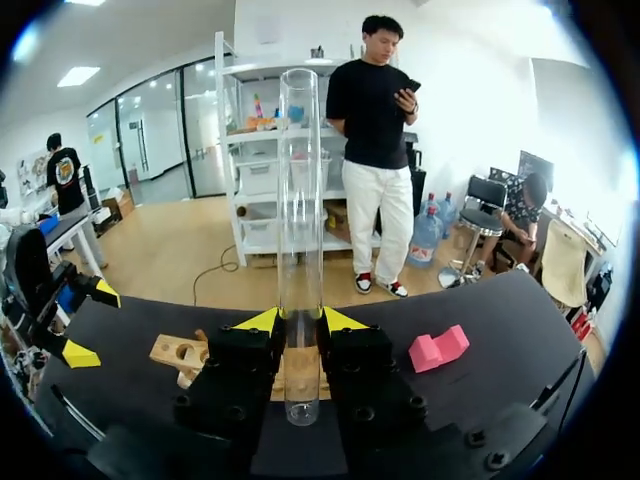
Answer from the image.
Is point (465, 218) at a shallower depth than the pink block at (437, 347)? No.
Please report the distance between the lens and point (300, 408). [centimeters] 8.1 cm.
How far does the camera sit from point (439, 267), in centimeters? 153.3 cm.
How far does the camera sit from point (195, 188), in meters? 3.180 m.
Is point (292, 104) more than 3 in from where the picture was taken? Yes.
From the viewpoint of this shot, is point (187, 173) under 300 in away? Yes.
